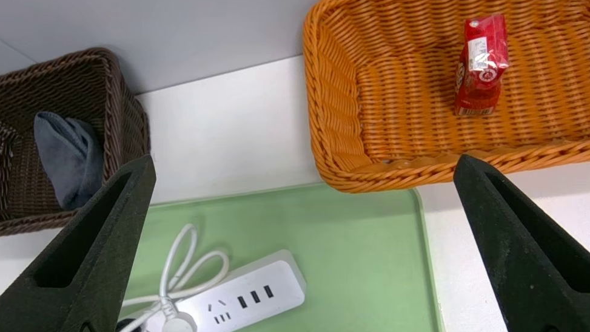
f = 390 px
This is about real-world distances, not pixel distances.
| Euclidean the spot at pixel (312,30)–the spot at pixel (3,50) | 34.8 cm |
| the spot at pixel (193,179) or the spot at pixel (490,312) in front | the spot at pixel (490,312) |
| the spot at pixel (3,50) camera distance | 42.6 cm |
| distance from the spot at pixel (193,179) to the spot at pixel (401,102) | 25.4 cm |
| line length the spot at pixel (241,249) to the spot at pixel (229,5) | 25.4 cm |
